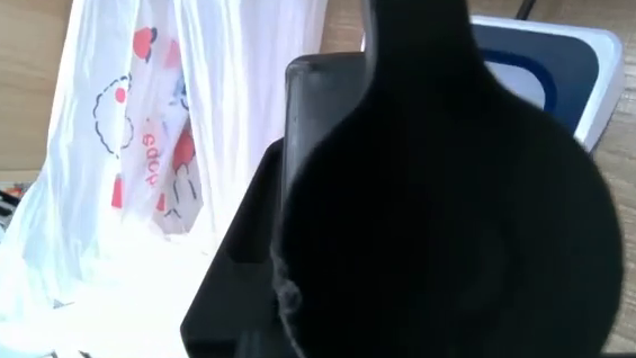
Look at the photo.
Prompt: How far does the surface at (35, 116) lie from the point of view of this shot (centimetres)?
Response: 53 cm

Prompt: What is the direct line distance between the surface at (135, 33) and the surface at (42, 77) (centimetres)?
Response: 33 cm

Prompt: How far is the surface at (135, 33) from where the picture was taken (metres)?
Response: 0.30 m

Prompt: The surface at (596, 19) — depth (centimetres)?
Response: 18 cm

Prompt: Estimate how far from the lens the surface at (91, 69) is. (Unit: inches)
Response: 11 in

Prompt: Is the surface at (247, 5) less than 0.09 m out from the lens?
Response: no

